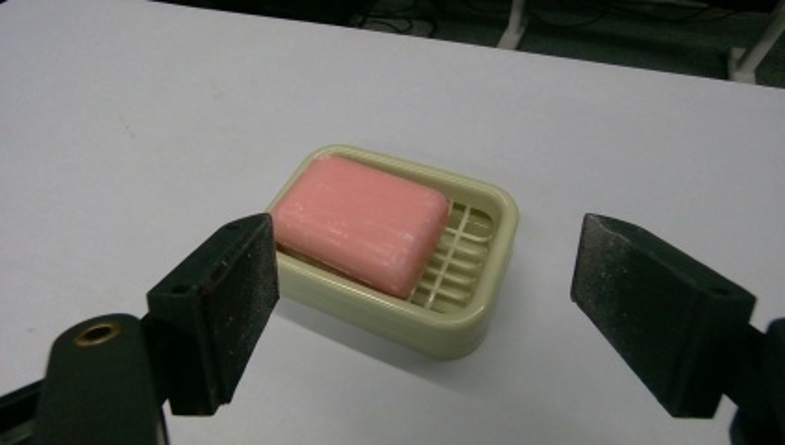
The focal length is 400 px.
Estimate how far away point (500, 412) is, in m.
0.174
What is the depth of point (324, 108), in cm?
30.6
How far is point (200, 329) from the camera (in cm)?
6.5
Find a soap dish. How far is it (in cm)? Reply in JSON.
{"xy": [434, 321], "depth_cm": 16.7}
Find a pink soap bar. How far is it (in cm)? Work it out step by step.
Position in the image: (358, 217)
Edges: (291, 186), (432, 252)
Span in pixels = √((432 − 291)² + (252 − 186)²) = 156 px
True span ≈ 7.6 cm
Depth = focal length × true span / span in pixels = 400 × 7.6 / 156 = 19.5 cm
